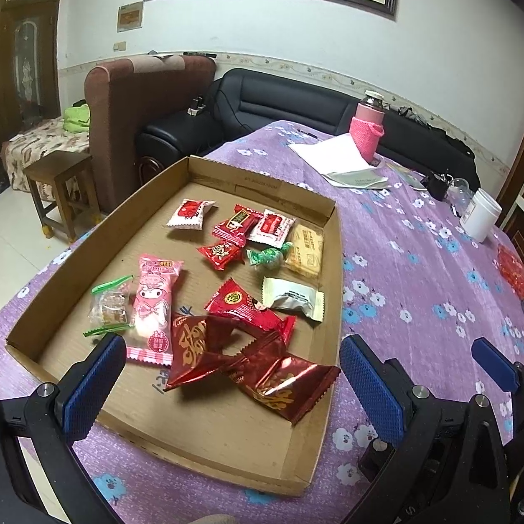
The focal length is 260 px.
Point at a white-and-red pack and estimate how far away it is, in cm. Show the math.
Position in the image: (272, 230)
Edges: (256, 224), (287, 234)
Apparent span = sqrt((287 - 256)**2 + (234 - 224)**2) = 33 px
Actual span ~ 3.5 cm
Distance from the camera = focal length * actual span / apparent span = 260 * 3.5 / 33 = 27.6 cm
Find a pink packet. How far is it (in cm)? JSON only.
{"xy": [148, 336], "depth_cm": 16.2}
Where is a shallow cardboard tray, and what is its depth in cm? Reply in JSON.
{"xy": [204, 426], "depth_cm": 14.2}
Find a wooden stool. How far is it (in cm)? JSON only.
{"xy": [58, 166], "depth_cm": 98.7}
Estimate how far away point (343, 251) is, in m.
0.294
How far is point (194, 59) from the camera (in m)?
1.240
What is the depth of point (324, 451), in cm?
13.9
